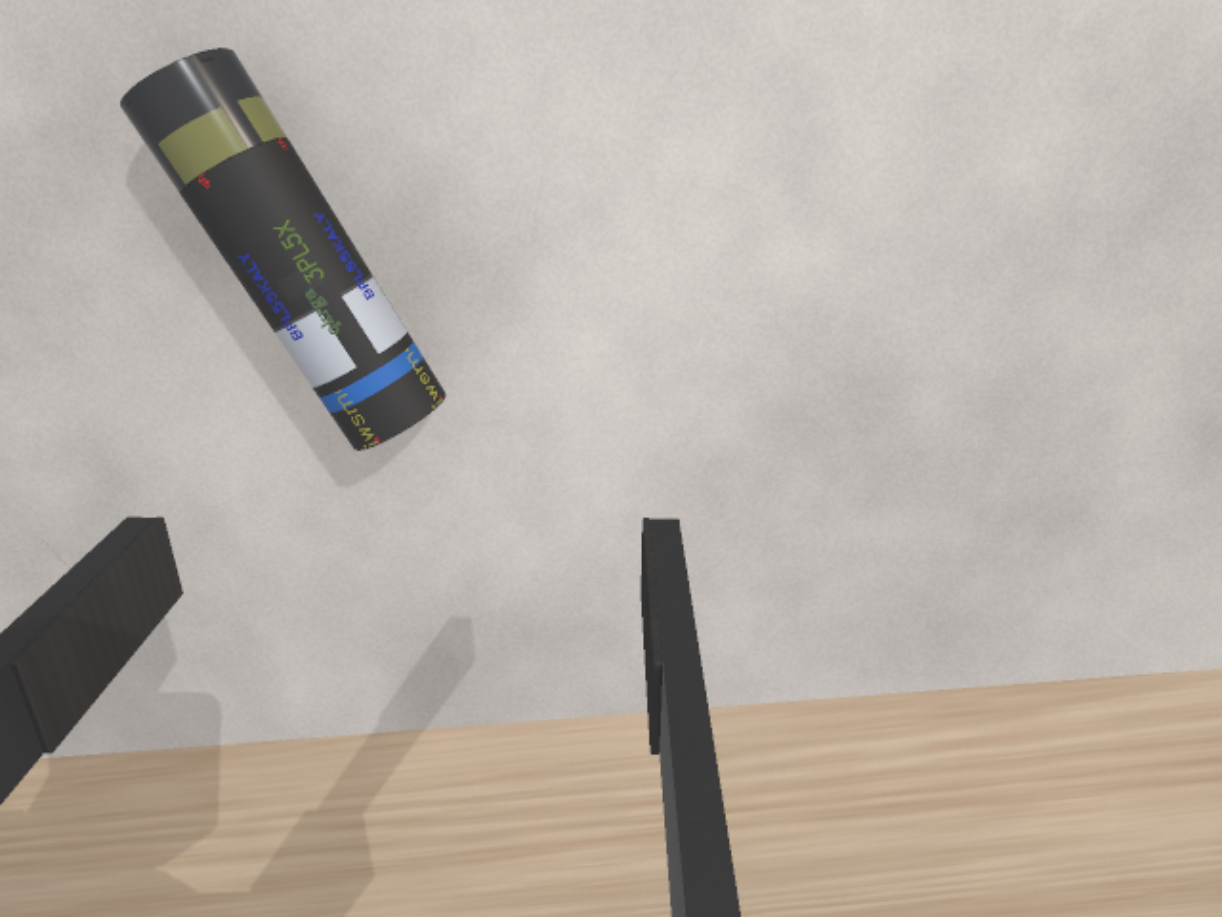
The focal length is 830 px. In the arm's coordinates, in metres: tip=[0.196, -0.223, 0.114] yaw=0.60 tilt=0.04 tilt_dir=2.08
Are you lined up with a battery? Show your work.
Battery: pixel (283, 243)
Spot straight below the gripper: (477, 401)
Offset right in the image ~ -0.029 m
Offset up in the image ~ 0.036 m
Image right, in the arm's axes = (cos(yaw), sin(yaw)) = (cos(0.60), sin(0.60)) = (0.825, 0.565)
Image up, in the arm's axes = (-sin(yaw), cos(yaw)) = (-0.565, 0.825)
Move = offset right * image right + offset up * image up = -0.029 * (0.825, 0.565) + 0.036 * (-0.565, 0.825) = (-0.044, 0.013) m
New position = tip + move = (0.196, -0.223) + (-0.044, 0.013) = (0.152, -0.210) m
Length of the move = sqrt((-0.044)**2 + 0.013**2) = 0.046 m
Lined up (within 0.02 m)? 0.046 >= 0.02, so no
